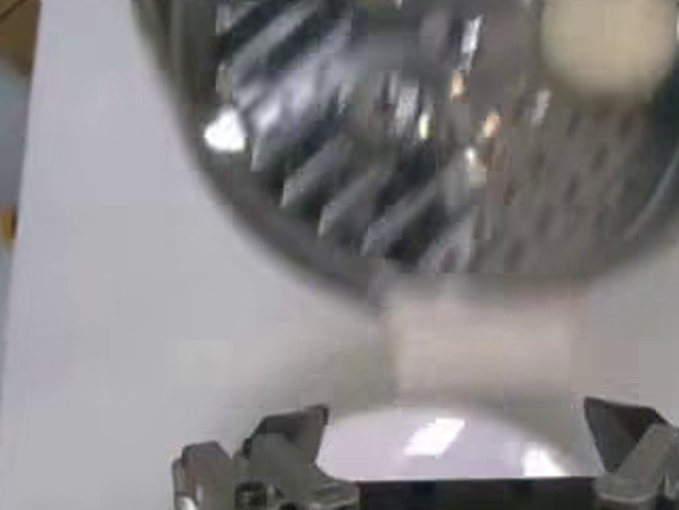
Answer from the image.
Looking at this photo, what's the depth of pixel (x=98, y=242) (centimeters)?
Approximately 51 cm
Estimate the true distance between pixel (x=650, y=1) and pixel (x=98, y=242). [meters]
Approximately 0.38 m
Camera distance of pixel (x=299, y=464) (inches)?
Approximately 7 in
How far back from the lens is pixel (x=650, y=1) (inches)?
Approximately 13 in
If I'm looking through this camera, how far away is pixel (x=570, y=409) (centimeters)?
Approximately 49 cm
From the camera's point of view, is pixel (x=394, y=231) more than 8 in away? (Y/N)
Y
